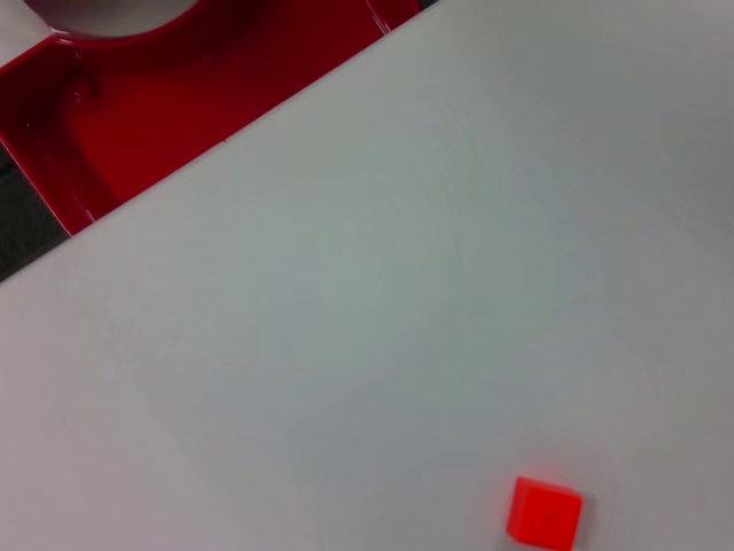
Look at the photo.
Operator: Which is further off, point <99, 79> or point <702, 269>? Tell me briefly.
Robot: The more distant is point <99, 79>.
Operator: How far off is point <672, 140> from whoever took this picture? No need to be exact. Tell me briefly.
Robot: The depth is 202 mm.
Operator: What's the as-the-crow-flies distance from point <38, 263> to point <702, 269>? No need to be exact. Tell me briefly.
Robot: The distance is about 185 mm.
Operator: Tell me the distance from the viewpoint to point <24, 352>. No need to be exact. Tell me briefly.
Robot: About 187 mm from the camera.
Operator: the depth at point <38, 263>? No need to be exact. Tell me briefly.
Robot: About 189 mm from the camera.
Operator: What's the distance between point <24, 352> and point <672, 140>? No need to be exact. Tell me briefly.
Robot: Roughly 189 mm in a straight line.
